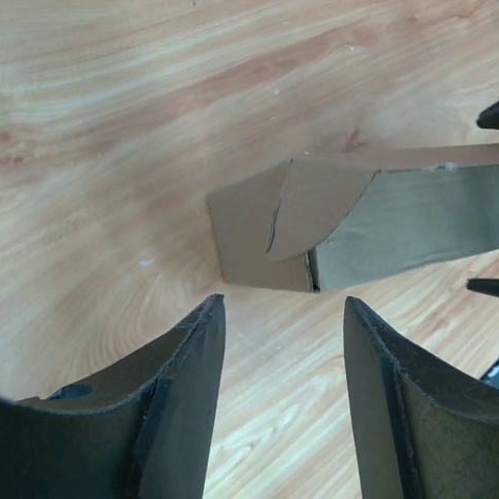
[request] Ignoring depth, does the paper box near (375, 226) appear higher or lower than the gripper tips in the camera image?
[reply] higher
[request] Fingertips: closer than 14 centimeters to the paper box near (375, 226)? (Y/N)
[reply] Y
